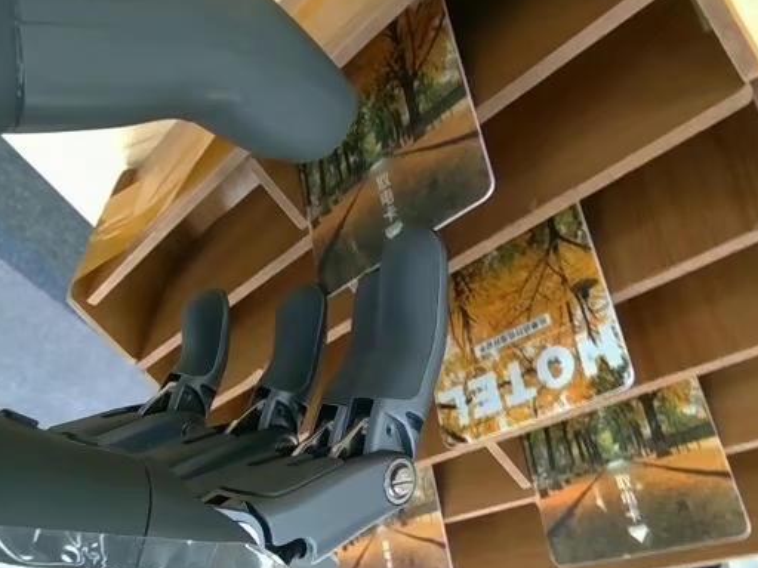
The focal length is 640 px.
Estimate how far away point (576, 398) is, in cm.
12.6
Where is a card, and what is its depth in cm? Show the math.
Position in the image: (634, 485)
Edge pixels: (541, 513), (725, 456)
Span in pixels = √((725 − 541)² + (513 − 456)²) = 193 px
Physical span ≈ 4.6 cm
Depth = focal length × physical span ÷ span in pixels = 640 × 4.6 ÷ 193 = 15.3 cm
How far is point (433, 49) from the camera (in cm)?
12.2
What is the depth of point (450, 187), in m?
0.115
